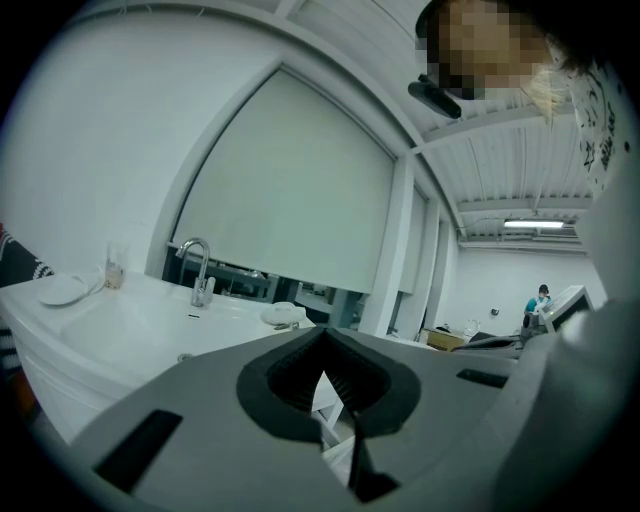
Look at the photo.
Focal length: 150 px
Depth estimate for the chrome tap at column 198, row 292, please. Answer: 45.8 centimeters.
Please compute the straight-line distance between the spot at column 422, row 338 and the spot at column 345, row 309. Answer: It's about 108.1 centimeters.
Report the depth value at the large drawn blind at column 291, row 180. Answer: Estimated at 90.4 centimeters.
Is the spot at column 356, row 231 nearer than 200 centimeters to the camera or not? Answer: yes
